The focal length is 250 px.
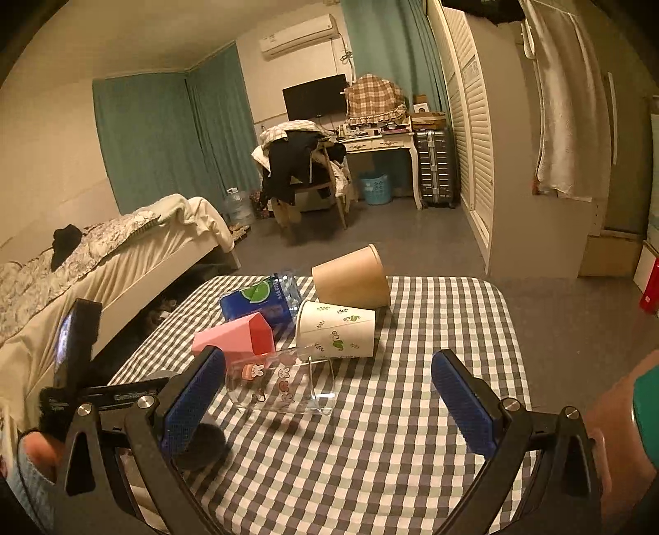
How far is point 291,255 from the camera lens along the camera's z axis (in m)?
1.788

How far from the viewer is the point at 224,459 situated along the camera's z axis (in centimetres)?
18.4

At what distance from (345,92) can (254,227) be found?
1711mm

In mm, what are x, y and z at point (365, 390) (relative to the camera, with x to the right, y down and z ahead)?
(36, 116, 239)

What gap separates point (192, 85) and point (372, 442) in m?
4.210

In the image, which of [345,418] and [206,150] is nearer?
[345,418]

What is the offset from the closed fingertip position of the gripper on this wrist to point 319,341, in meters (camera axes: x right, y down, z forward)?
(-0.011, 0.029, 0.122)

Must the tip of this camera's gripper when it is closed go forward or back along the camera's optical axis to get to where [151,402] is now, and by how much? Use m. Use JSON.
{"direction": "back", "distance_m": 0.068}

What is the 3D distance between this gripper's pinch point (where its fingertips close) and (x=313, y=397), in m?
0.089

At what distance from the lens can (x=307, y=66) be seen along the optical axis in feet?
6.654

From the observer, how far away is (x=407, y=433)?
0.613 feet

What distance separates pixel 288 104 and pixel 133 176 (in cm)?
194.2

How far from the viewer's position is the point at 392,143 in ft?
6.180

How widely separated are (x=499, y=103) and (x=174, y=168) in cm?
339.0

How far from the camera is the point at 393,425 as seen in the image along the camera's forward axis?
198 millimetres

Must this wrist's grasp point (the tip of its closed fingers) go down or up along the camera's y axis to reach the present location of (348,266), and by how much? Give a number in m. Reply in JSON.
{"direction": "up", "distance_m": 0.049}

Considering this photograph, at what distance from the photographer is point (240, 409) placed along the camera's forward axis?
23.8cm

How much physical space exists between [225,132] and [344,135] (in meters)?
1.828

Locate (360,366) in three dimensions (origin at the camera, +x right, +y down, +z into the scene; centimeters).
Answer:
(3.4, 9.9, 26.8)

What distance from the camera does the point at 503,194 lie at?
87.8 cm

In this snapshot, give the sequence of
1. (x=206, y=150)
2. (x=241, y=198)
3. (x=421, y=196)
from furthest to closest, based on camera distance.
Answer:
(x=206, y=150)
(x=241, y=198)
(x=421, y=196)

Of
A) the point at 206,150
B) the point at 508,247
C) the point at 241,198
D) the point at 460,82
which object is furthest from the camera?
the point at 206,150

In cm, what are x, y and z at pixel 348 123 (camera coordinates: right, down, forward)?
(18.0, -146.4, 211.0)

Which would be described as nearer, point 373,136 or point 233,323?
point 233,323

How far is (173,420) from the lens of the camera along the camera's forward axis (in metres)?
0.059

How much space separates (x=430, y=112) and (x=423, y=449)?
7.873 ft

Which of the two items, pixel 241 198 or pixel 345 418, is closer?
pixel 345 418
